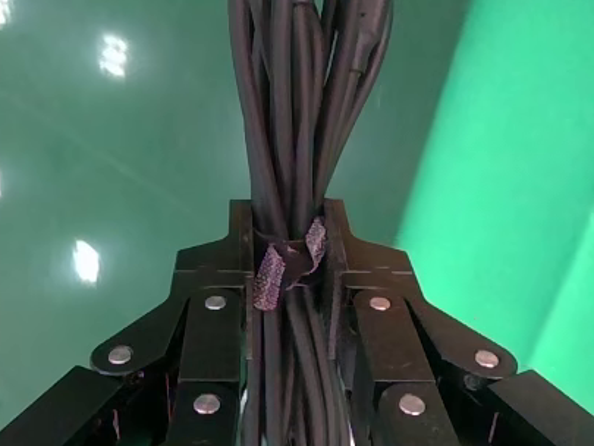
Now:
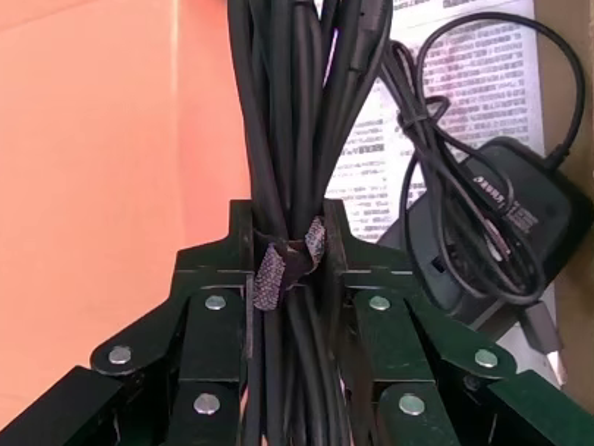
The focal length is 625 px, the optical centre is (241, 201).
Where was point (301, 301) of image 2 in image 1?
moved
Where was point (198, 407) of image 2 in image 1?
on the gripper
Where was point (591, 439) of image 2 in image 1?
on the gripper
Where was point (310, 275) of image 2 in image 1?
moved
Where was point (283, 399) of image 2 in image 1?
moved
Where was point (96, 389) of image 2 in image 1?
on the gripper
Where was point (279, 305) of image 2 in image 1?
moved
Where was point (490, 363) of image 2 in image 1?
on the gripper
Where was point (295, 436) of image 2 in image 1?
moved
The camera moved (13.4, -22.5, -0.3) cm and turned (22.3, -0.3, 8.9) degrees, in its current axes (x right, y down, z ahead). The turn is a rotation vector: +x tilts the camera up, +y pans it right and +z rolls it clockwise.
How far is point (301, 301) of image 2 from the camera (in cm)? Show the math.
In image 1: it moved, so can't triangulate
Depth by eye ~ 14.9 cm
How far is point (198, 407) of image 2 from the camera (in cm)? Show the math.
In image 1: it moves with the camera, so can't triangulate
Depth by eye ~ 9.3 cm
